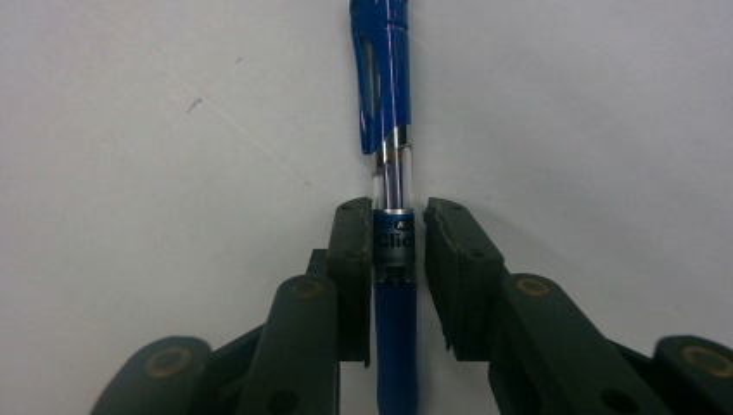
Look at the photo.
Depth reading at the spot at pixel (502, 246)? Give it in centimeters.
About 11.0 centimeters

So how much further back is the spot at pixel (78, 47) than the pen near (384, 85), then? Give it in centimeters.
About 3.5 centimeters

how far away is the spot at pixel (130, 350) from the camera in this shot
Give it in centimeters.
About 12.3 centimeters

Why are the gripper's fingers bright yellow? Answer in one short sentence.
The gripper's fingers aren't bright yellow; they are dark grey or black.

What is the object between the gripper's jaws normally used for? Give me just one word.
Writing

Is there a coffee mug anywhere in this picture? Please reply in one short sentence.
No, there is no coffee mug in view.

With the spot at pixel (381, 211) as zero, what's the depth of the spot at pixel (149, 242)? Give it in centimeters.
About 3.2 centimeters

